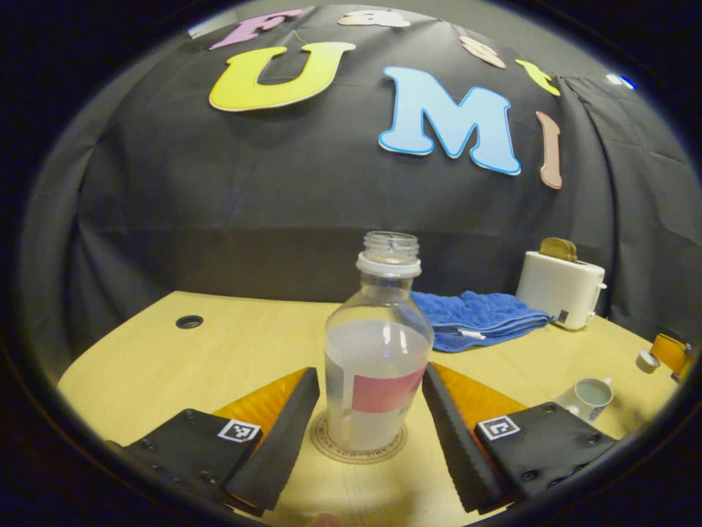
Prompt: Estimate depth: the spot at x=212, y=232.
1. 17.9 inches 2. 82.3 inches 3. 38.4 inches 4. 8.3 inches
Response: 1. 17.9 inches

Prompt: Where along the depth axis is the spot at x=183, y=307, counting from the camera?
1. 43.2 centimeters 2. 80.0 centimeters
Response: 1. 43.2 centimeters

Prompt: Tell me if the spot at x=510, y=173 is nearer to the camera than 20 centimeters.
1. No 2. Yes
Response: 1. No

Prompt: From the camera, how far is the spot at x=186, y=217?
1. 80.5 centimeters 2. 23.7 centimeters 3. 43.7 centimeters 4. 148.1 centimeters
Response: 3. 43.7 centimeters

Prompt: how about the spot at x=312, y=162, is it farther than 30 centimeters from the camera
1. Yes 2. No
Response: 1. Yes

